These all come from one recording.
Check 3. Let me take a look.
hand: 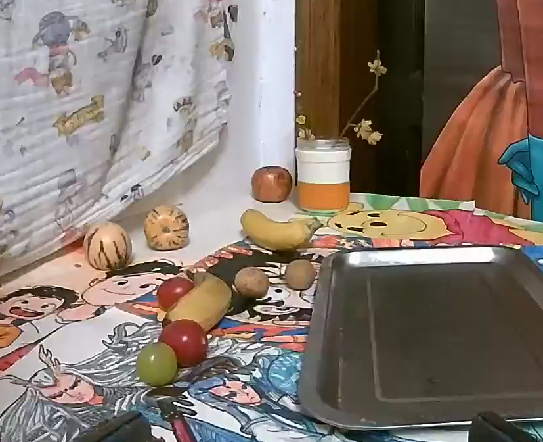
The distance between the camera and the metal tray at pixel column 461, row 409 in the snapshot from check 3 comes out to 24 centimetres.
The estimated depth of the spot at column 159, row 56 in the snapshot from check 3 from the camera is 60 centimetres.
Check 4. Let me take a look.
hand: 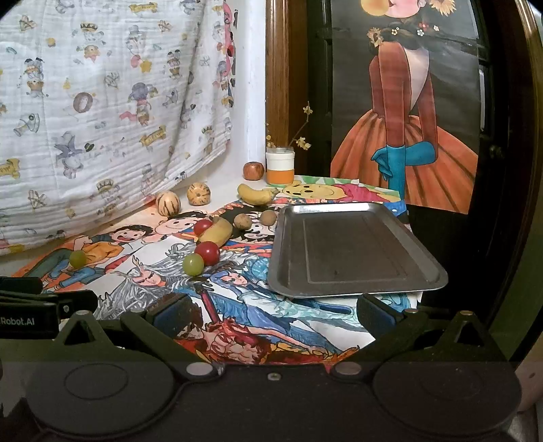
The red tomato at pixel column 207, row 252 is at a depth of 30 centimetres.
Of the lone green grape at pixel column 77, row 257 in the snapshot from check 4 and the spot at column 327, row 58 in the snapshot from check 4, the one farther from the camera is the spot at column 327, row 58 in the snapshot from check 4.
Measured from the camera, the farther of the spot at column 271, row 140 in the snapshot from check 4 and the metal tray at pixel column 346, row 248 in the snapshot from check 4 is the spot at column 271, row 140 in the snapshot from check 4.
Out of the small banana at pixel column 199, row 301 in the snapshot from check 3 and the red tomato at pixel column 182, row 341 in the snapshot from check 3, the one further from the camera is the small banana.
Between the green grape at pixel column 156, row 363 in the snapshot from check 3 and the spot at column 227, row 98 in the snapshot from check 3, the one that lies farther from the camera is the spot at column 227, row 98 in the snapshot from check 3.
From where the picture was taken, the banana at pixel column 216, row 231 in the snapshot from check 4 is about 34 centimetres away.
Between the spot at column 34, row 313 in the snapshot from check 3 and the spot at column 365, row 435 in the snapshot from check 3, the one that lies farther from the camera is the spot at column 34, row 313 in the snapshot from check 3.
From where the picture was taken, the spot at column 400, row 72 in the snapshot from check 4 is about 71 centimetres away.
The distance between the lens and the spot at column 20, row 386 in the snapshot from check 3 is 27 centimetres.
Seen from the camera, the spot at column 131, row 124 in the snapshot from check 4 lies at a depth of 37 centimetres.
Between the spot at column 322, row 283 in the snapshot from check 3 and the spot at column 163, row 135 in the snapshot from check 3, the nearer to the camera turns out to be the spot at column 322, row 283 in the snapshot from check 3.
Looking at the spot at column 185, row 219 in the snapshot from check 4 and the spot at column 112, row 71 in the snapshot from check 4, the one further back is the spot at column 185, row 219 in the snapshot from check 4.
